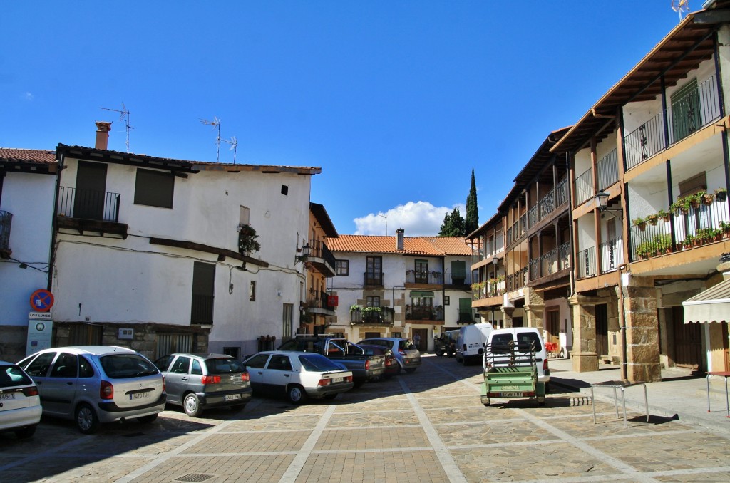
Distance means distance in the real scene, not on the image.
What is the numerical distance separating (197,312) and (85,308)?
3555 mm

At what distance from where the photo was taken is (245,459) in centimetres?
860

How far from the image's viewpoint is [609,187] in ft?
57.9

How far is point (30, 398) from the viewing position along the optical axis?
9.65 m

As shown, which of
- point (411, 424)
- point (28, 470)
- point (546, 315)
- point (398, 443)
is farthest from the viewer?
point (546, 315)

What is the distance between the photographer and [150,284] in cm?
1750

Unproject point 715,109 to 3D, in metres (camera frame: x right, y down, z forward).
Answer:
(8.34, -3.15, 12.89)

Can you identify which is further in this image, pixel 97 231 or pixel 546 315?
pixel 546 315

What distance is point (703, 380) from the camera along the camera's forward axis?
51.6ft

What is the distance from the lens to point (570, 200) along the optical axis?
21094 millimetres

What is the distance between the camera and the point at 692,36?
12.9 m

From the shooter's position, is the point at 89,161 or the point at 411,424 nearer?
the point at 411,424

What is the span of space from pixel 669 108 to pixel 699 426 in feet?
31.6

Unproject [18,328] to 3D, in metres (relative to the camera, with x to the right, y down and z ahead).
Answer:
(-9.73, 2.45, 15.20)

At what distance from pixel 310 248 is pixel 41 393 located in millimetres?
18269

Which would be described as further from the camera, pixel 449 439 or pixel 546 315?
pixel 546 315

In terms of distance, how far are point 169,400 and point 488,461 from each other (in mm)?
8405

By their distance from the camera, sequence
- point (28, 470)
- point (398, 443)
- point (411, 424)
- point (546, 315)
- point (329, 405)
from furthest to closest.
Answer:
point (546, 315)
point (329, 405)
point (411, 424)
point (398, 443)
point (28, 470)

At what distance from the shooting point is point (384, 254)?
46.8 meters

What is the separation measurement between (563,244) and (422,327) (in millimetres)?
24970

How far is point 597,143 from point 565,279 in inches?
214

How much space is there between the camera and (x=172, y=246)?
59.5 feet

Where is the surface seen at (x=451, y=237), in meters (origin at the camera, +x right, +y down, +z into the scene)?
(8.53, -0.39, 53.34)
